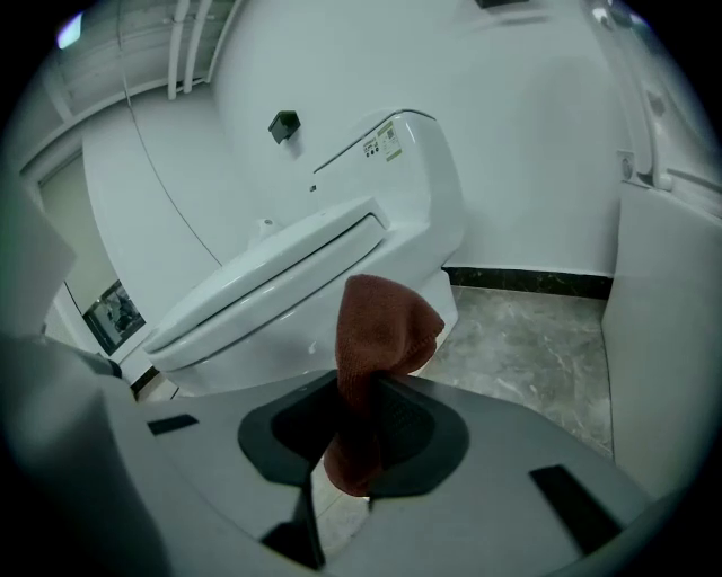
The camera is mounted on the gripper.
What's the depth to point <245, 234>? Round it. Roughly 156 centimeters
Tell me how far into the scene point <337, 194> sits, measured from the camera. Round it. Roughly 45 centimeters
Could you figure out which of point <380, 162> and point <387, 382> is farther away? Point <380, 162>
